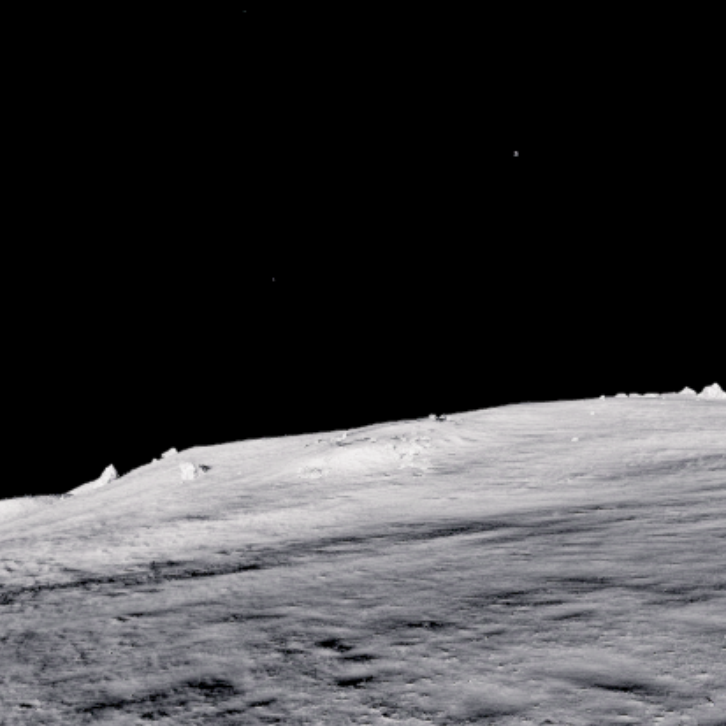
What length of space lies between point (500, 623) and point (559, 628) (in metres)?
1.06

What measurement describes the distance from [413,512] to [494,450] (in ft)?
66.4

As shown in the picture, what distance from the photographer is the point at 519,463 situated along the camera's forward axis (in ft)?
147

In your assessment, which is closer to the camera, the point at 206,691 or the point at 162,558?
the point at 206,691

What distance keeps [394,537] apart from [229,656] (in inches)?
577

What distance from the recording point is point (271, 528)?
32.6 meters

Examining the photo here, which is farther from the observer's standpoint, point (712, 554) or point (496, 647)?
point (712, 554)

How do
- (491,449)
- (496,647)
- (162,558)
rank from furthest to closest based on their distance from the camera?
(491,449)
(162,558)
(496,647)

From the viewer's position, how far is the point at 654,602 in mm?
10583

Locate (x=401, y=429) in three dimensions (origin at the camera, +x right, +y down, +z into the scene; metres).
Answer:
(3.87, 7.91, 63.97)

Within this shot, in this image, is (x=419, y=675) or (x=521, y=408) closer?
(x=419, y=675)

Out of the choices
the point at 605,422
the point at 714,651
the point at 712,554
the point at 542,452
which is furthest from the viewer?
the point at 605,422

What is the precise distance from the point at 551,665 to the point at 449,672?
1379mm

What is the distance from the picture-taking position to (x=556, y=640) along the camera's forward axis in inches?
359

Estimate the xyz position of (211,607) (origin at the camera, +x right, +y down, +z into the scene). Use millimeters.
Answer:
(-4106, 6634, 14590)

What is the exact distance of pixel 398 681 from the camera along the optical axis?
8106mm

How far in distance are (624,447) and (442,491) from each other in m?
16.7

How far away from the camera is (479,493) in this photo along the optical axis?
1399 inches

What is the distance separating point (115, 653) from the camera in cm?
1121

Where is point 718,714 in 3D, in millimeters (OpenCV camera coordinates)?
(3606, 3681, 6337)

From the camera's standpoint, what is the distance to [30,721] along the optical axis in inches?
313

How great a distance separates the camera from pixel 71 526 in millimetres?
50818

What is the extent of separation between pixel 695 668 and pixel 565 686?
1.61m
